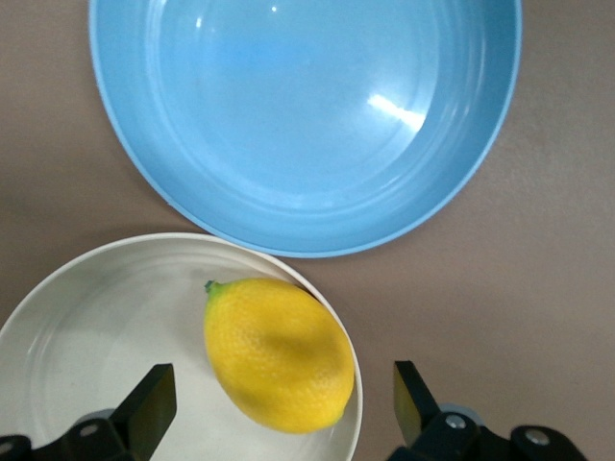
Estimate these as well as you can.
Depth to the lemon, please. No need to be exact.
17cm
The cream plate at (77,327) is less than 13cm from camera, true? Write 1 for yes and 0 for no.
0
